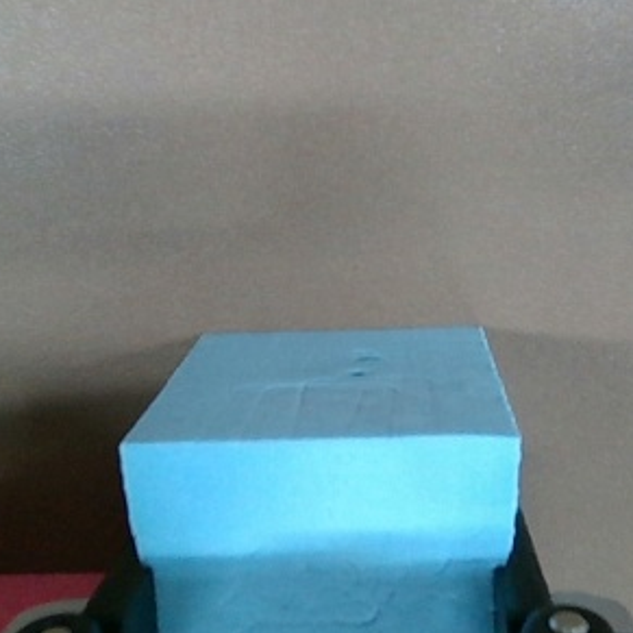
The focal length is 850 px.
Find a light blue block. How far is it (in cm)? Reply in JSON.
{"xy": [323, 477], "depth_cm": 12.8}
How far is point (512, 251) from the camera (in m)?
0.179
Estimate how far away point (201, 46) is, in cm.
17.2
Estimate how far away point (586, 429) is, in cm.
18.6
